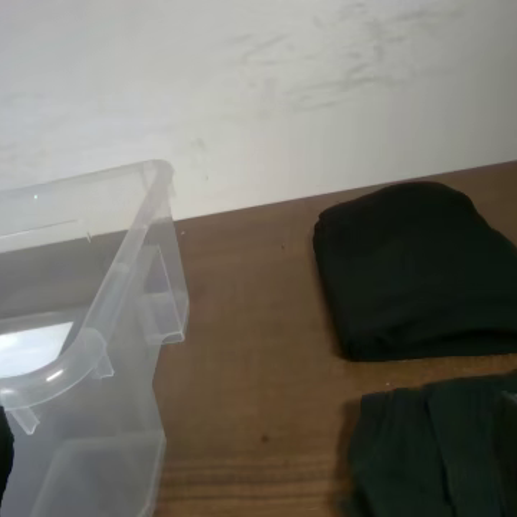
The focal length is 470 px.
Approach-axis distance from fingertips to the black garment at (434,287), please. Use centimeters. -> 23.5
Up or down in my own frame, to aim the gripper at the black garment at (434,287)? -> down
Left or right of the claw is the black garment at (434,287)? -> right
